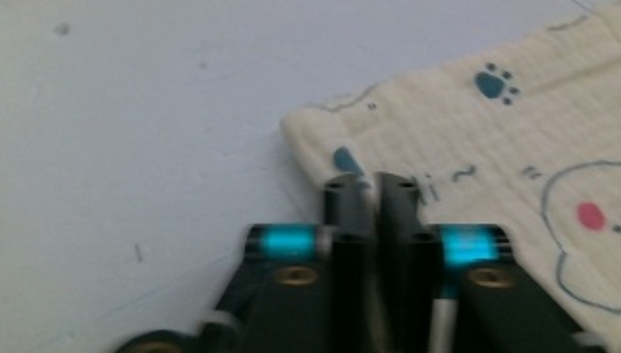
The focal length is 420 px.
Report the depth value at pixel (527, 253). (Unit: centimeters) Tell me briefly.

9.3 cm or so.

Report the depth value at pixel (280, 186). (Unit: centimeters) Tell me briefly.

12.1 cm or so.

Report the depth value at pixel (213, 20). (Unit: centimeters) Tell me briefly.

16.5 cm or so.

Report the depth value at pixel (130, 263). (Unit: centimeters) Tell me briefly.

11.1 cm or so.

